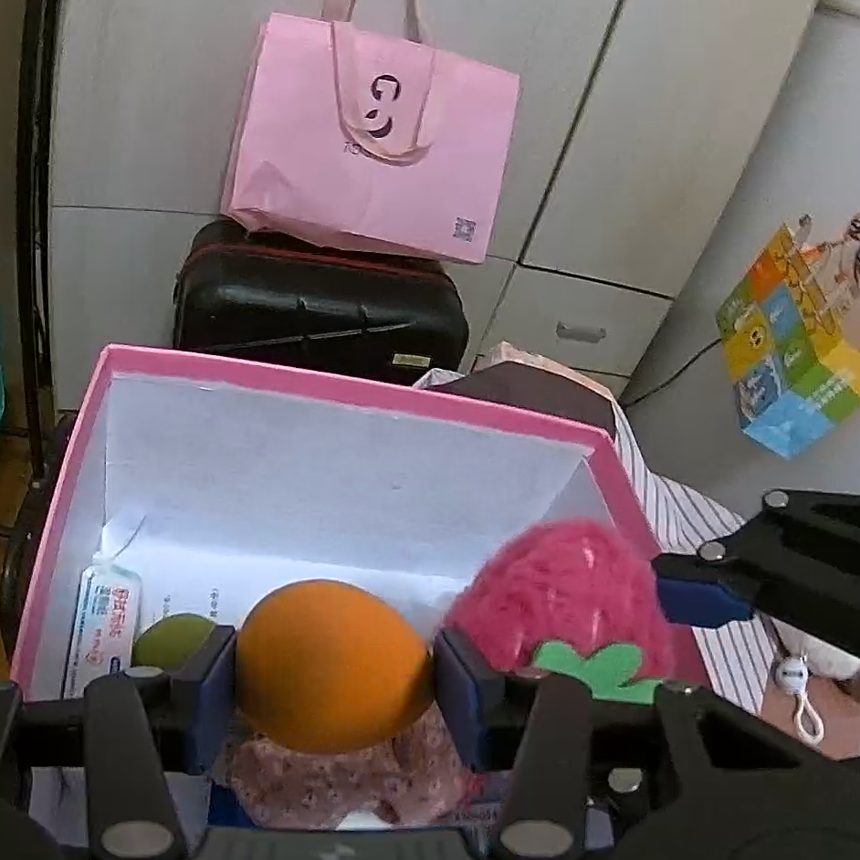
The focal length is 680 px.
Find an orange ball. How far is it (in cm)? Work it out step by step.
Location: (331, 666)
Edges: (235, 667), (430, 667)
Span in pixels = 430 − 235 = 195 px
Physical span ≈ 3.8 cm
Distance from the camera = focal length × physical span / span in pixels = 680 × 3.8 / 195 = 13.3 cm
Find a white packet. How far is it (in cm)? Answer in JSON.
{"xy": [109, 619], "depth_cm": 22.5}
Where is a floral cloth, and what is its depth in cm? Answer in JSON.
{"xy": [343, 779], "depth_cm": 18.9}
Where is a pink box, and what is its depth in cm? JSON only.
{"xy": [343, 386], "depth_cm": 24.3}
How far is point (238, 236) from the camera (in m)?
0.809
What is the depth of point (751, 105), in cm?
80.5
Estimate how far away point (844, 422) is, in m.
0.719
